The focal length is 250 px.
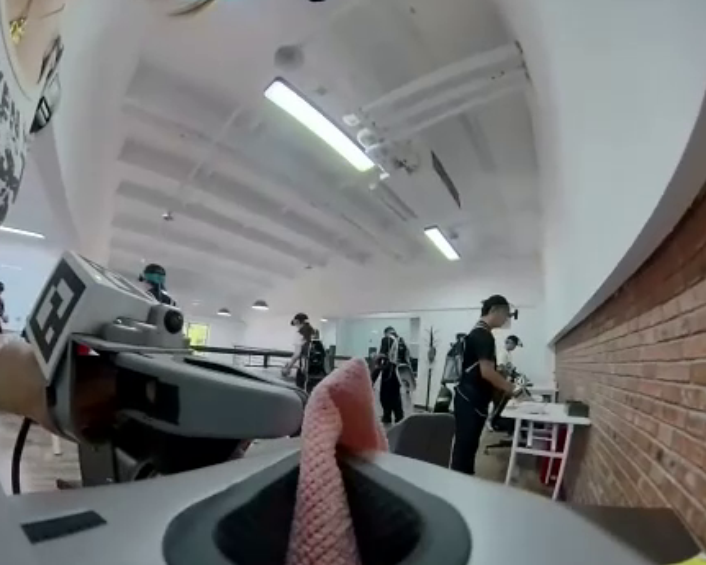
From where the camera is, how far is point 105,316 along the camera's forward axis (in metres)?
0.10

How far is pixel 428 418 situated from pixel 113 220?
5.68 metres

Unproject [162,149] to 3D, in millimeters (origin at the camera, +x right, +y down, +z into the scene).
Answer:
(-2409, -1848, 2552)

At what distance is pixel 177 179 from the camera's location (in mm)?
2880

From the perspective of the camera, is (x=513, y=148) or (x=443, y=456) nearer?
(x=443, y=456)

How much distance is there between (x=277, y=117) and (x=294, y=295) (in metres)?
4.01

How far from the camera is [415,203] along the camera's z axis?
288.1 cm

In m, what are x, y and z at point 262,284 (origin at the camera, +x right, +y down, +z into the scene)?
(-2.149, 0.004, 5.649)

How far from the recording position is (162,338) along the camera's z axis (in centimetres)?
12.9

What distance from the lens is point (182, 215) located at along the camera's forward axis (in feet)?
12.53

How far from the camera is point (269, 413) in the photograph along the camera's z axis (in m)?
0.10

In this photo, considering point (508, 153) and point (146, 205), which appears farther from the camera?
point (146, 205)

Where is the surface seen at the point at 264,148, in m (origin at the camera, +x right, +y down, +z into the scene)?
(-1.015, -1.637, 2.706)

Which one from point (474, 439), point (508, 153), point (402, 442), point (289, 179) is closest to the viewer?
point (402, 442)

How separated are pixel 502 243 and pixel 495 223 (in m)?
0.71

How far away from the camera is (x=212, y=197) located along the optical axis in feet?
11.88

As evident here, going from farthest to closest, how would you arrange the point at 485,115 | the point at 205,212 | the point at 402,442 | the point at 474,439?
1. the point at 205,212
2. the point at 485,115
3. the point at 474,439
4. the point at 402,442

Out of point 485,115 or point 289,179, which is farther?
point 289,179

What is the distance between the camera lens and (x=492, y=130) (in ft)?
6.87

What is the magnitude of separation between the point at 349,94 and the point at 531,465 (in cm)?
411.1

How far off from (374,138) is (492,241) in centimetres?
319.6

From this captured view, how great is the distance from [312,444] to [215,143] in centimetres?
334.1

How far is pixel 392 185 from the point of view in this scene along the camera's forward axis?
2.59 metres
